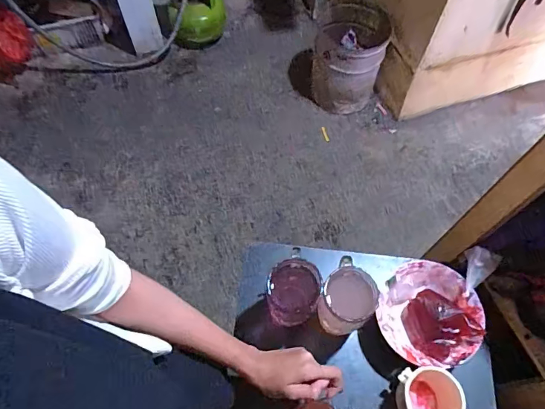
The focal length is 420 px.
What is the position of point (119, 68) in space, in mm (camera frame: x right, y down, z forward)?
(-628, -562, 1739)

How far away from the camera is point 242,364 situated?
1.721 ft

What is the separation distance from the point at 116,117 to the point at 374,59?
103.8 cm

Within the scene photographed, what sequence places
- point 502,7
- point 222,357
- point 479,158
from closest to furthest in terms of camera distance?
point 222,357 < point 502,7 < point 479,158

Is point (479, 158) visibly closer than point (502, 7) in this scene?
No

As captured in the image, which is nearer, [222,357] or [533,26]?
[222,357]

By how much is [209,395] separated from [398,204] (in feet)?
4.113

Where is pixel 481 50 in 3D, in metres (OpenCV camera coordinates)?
(0.806, -0.596, 1.581)

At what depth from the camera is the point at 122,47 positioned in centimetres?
174.2

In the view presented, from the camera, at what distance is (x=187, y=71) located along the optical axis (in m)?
1.718

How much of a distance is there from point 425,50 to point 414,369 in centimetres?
129.1

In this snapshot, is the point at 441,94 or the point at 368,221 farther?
the point at 441,94

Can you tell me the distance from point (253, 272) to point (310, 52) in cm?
92.4

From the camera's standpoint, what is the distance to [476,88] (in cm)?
179.4

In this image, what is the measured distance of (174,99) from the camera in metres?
1.749

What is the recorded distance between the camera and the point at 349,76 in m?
1.567

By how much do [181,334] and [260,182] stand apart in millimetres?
1114

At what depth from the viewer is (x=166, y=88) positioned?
175.4 cm

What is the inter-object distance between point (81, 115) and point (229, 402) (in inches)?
56.58

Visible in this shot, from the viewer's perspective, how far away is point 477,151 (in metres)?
1.666

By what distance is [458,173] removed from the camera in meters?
1.596

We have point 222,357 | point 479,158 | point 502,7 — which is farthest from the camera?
point 479,158

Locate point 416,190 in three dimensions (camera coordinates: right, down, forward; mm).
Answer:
(549, -53, 1573)
